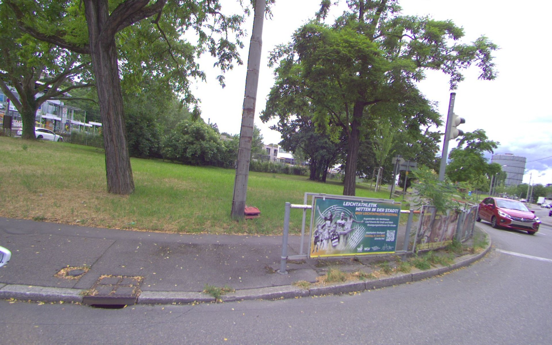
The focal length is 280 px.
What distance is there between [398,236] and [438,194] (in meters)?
1.63

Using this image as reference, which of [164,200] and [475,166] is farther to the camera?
[475,166]

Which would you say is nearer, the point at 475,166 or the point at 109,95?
the point at 109,95

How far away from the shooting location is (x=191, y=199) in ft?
26.0

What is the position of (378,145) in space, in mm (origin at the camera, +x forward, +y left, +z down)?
(26838, -9579, -3145)

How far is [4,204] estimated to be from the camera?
5.25m

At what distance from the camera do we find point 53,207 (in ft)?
17.9

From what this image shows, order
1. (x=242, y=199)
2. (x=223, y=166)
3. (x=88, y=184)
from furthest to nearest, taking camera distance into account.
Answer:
(x=223, y=166)
(x=88, y=184)
(x=242, y=199)

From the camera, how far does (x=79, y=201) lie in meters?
6.11

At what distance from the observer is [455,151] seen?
176 feet

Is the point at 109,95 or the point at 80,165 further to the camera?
the point at 80,165

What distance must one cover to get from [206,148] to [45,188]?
1695cm

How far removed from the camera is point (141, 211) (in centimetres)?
588

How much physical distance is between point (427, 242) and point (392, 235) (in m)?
1.32

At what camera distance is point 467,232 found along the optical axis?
7.66 metres

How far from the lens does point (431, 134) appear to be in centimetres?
4057

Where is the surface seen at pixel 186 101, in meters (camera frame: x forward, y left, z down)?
(11.38, 3.66, -3.06)

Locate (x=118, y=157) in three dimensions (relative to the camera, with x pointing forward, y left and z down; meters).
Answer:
(7.01, 3.92, -0.55)

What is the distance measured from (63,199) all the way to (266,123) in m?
22.7

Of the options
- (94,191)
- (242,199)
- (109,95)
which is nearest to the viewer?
(242,199)

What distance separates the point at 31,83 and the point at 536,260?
30.3 metres

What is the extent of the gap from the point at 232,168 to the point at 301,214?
21426 mm

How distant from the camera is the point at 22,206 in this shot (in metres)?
5.27
